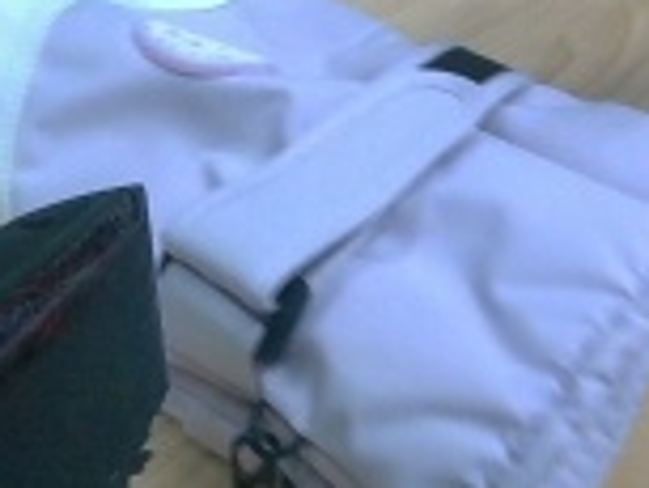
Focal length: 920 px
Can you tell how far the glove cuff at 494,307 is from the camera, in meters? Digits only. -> 0.16
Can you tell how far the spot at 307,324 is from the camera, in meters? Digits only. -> 0.16
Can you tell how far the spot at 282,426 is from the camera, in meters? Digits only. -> 0.17
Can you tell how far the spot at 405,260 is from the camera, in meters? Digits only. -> 0.17
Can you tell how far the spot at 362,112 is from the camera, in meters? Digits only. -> 0.19
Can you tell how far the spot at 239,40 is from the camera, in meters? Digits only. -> 0.22
